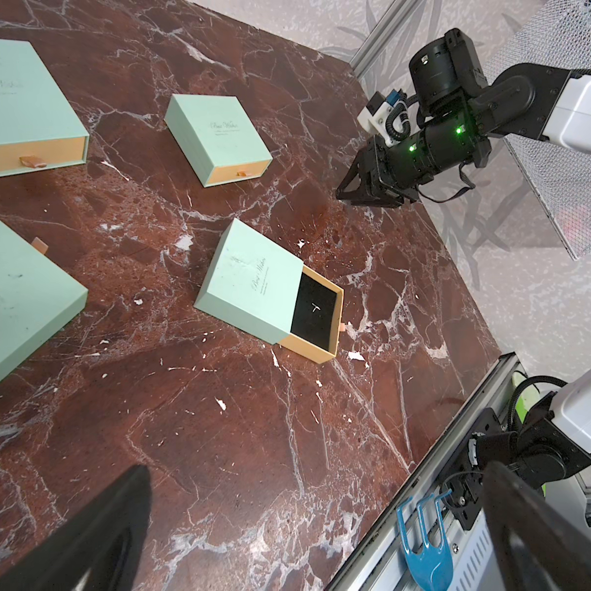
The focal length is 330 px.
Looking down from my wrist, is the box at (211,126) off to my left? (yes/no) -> Yes
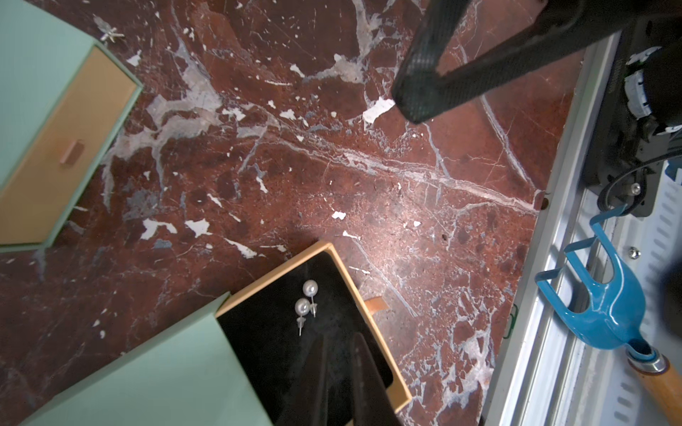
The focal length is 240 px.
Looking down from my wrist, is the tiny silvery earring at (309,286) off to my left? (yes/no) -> Yes
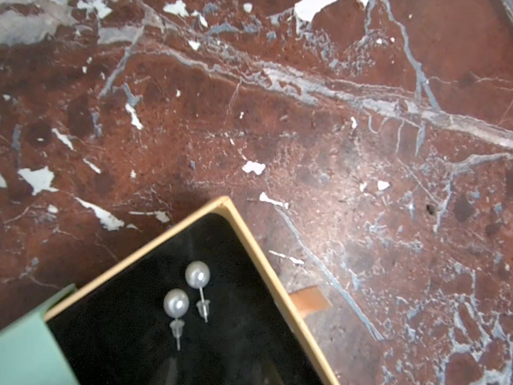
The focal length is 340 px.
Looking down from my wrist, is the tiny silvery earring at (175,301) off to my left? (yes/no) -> Yes
